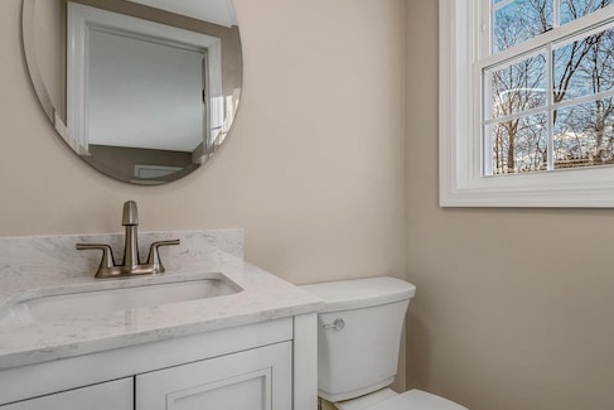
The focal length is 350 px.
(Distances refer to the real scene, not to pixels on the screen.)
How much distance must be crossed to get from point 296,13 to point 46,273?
1.26 meters

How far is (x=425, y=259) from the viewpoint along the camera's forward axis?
5.23ft

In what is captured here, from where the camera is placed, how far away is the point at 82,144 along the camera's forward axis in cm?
115

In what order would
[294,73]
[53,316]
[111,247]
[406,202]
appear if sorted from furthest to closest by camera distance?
[406,202], [294,73], [111,247], [53,316]

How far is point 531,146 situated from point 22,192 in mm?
1701

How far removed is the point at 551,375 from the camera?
1.10 m

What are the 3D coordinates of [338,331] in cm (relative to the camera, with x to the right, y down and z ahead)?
(12, 45, 125)

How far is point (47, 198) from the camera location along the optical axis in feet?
3.67

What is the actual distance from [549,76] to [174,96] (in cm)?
134

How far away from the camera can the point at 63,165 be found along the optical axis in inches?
44.8

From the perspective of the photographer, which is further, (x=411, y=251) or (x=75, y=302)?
(x=411, y=251)

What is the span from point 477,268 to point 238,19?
1326mm

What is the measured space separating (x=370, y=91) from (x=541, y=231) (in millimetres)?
936

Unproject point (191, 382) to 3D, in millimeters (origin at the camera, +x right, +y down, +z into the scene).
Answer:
(-219, 341, 701)

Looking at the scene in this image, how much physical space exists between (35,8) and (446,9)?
4.77ft

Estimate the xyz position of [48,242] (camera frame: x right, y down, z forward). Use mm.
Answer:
(-744, 110, 1098)

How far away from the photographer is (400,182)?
5.64 feet

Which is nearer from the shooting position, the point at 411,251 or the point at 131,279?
the point at 131,279

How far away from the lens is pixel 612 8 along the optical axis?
1.02 m

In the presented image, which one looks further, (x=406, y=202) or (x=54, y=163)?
(x=406, y=202)

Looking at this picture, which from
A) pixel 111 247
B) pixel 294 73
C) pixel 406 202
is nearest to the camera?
pixel 111 247

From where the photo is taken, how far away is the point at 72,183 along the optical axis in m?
1.15

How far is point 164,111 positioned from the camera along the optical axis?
1.25 metres
